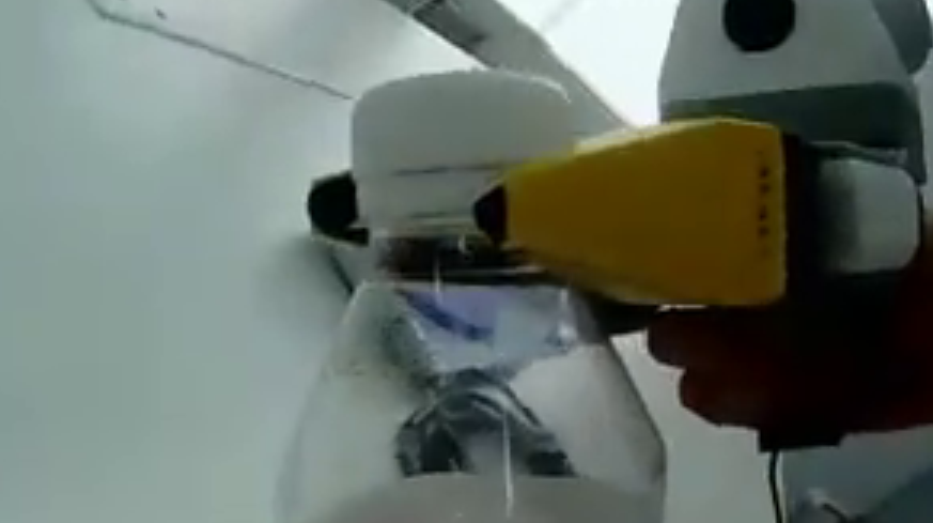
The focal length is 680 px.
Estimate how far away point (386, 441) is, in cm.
7.8
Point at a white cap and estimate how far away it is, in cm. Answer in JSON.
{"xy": [434, 136], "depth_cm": 8.4}
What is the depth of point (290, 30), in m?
0.620
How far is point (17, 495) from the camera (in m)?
0.129
